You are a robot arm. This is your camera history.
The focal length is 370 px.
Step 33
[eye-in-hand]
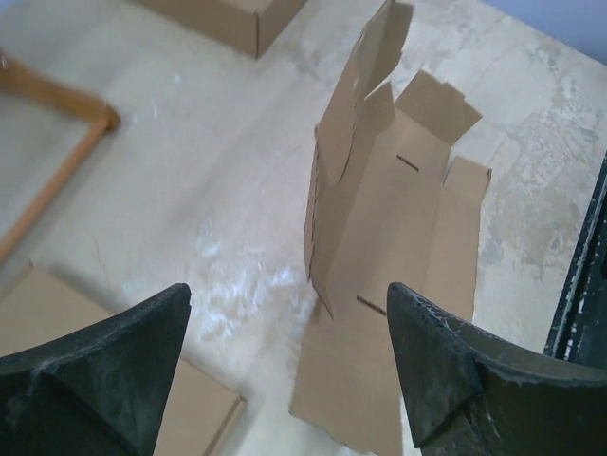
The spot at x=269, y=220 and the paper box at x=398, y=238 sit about 13 cm from each other.
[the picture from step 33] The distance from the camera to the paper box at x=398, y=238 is 35 cm.
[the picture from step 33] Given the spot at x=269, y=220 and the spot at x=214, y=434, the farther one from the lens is the spot at x=269, y=220.
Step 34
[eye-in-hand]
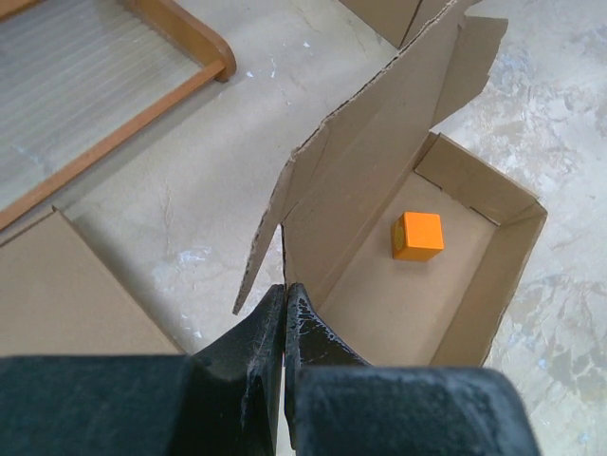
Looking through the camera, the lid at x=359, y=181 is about 19 cm away.
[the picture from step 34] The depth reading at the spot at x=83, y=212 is 27 cm.
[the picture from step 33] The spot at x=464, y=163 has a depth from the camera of 42 cm.
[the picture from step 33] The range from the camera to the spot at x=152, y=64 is 43 cm.
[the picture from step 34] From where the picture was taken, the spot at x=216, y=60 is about 31 cm away.
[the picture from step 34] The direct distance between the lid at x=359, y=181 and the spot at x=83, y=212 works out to 21 cm.
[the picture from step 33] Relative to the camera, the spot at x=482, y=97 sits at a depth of 47 cm.
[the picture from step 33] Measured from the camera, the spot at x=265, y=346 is 32 cm away.
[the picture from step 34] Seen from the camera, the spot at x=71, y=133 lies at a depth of 30 cm.
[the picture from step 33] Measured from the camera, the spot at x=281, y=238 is 36 cm away.
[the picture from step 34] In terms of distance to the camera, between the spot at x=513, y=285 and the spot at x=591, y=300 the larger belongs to the spot at x=591, y=300.
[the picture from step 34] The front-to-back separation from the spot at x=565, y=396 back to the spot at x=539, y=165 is 8 cm.
